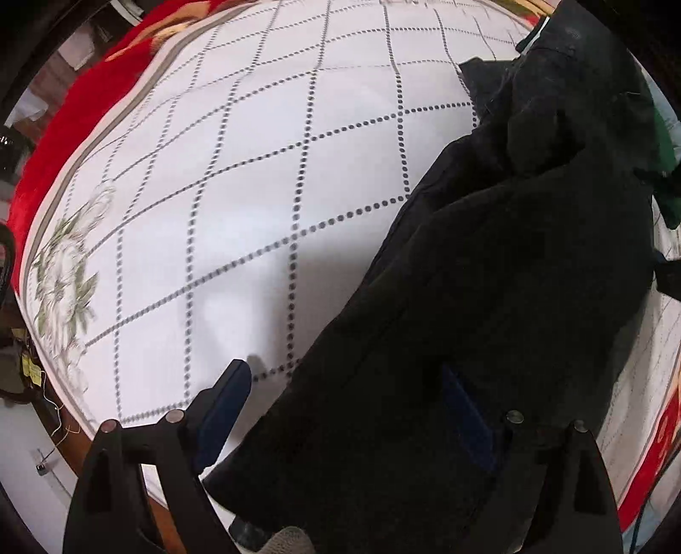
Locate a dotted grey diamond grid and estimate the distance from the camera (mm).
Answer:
(256, 179), 120 mm

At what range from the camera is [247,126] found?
0.123 metres

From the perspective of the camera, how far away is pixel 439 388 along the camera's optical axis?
0.096 metres

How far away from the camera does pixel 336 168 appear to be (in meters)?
0.123

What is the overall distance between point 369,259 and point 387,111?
94mm

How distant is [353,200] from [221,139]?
0.089 metres

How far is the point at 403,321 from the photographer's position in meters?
0.096

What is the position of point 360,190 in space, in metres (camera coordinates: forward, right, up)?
(0.123, 0.007, 0.049)

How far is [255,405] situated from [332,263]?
0.256 feet

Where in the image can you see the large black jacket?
(511, 277)

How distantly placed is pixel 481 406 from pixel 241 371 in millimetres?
93

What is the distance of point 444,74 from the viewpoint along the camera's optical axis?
0.435 feet

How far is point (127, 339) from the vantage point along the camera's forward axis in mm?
110

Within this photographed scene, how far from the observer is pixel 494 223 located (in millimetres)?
96

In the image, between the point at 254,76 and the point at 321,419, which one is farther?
the point at 254,76

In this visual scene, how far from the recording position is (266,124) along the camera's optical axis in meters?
0.123

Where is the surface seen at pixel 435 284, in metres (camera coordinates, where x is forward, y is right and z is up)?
(0.096, 0.034, 0.001)
